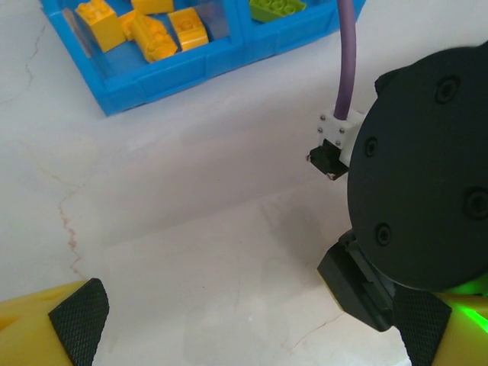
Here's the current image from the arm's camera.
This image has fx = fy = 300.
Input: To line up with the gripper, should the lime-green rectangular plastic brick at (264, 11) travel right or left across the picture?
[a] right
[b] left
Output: [b] left
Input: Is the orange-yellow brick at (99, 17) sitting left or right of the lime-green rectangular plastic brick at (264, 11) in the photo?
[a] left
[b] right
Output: [a] left
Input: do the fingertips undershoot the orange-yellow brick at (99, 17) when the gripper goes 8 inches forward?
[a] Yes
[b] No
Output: [a] Yes
